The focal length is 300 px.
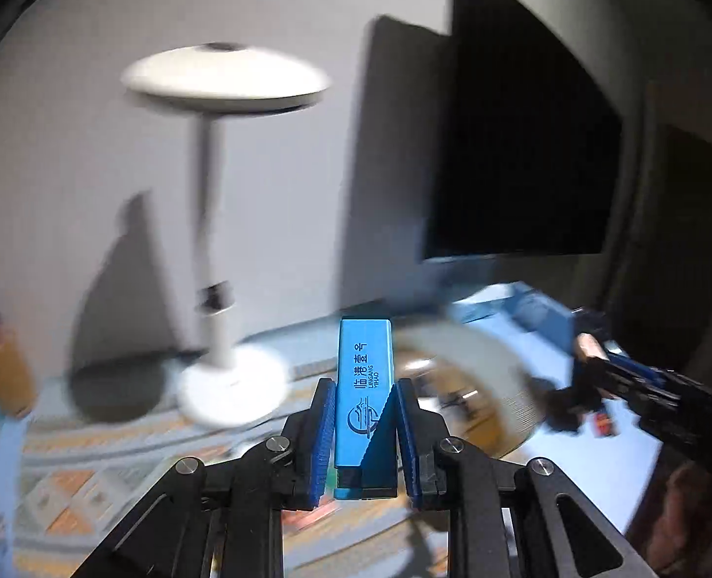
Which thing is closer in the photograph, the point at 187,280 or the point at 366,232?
the point at 187,280

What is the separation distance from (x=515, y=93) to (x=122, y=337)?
2.415 feet

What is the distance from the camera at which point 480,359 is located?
0.446 m

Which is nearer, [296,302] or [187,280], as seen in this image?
[187,280]

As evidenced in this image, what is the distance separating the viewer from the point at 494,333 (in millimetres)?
583

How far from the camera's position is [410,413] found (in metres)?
0.090

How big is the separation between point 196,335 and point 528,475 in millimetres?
476

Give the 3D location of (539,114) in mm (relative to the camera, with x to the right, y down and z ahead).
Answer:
(334, -330, 413)

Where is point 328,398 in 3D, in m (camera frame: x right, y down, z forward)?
(-0.010, 0.039, 0.104)

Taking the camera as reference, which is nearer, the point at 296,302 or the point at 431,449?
the point at 431,449

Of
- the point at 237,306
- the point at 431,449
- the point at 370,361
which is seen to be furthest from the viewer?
the point at 237,306

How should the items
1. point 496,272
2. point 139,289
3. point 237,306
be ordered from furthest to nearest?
point 496,272 → point 237,306 → point 139,289

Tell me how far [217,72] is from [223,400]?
0.358 metres

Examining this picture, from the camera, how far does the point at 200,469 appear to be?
0.062m

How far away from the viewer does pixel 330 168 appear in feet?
1.375

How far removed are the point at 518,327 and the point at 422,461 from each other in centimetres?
65.6

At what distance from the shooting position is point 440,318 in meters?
0.471

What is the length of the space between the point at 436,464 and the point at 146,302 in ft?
1.451

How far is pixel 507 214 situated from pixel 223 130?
1.560 feet

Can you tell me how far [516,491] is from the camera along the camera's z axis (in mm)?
56

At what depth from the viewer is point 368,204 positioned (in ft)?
1.560

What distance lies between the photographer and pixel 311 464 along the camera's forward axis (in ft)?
0.229

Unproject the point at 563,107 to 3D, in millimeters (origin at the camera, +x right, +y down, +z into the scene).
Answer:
(425, -390, 433)
